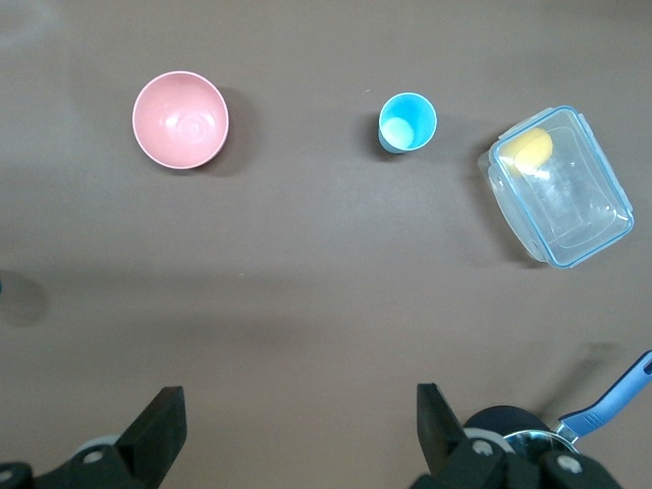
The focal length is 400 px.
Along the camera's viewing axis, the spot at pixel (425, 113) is 0.541 metres out.
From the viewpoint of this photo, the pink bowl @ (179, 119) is 0.578 metres away.
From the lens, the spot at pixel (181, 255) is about 0.606 metres away.
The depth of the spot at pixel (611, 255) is 0.611 metres.
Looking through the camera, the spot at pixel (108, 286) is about 0.608 metres away.
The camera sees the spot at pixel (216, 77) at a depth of 0.590 metres.
